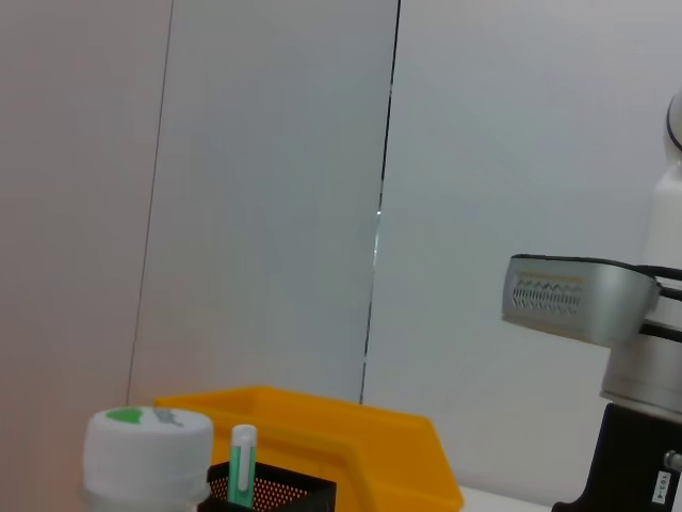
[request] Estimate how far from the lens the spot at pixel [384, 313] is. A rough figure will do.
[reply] Roughly 35 inches
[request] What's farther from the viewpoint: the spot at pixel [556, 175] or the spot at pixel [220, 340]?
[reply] The spot at pixel [556, 175]
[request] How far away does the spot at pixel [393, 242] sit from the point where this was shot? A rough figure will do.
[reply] Roughly 35 inches
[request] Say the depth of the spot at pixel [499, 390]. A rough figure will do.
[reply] Roughly 32 inches
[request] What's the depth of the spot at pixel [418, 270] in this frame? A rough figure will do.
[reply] Roughly 34 inches
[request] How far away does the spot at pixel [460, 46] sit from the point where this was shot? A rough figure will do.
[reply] Roughly 34 inches
